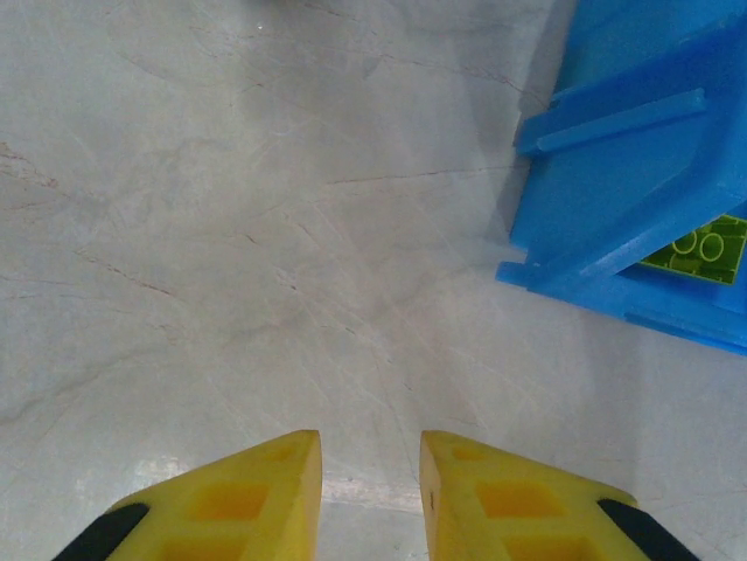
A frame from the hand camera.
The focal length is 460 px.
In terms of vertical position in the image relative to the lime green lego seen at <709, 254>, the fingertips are further down.
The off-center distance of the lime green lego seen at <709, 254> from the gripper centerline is 16.0 cm right.
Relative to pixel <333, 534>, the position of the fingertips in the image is higher.
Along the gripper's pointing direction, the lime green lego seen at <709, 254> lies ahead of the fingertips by 12.9 cm.
